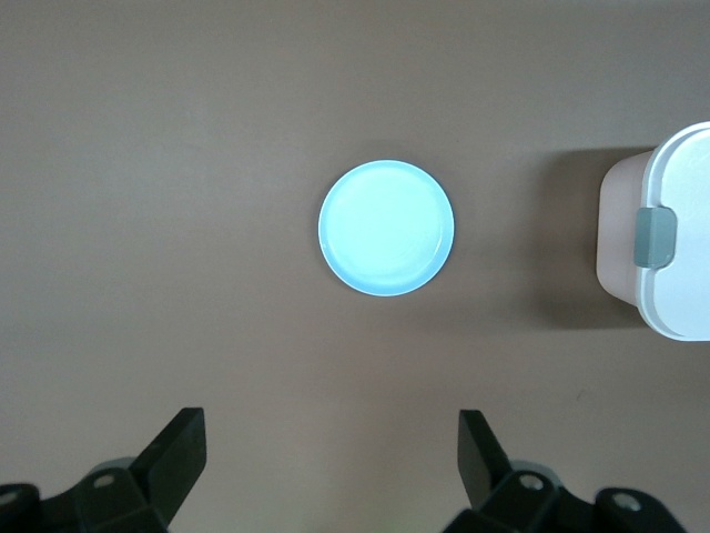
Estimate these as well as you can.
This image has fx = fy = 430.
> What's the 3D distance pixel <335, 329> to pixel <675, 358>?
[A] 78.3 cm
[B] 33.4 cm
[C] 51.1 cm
[C] 51.1 cm
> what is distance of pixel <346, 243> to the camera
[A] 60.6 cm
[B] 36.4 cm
[A] 60.6 cm
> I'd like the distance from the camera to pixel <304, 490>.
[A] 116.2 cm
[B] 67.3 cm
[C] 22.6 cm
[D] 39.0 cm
[B] 67.3 cm
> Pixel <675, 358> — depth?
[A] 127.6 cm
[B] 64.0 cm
[B] 64.0 cm
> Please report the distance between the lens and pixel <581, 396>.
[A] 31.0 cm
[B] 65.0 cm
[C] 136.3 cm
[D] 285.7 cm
[B] 65.0 cm
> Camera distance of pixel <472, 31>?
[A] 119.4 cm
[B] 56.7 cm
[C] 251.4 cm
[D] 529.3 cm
[B] 56.7 cm
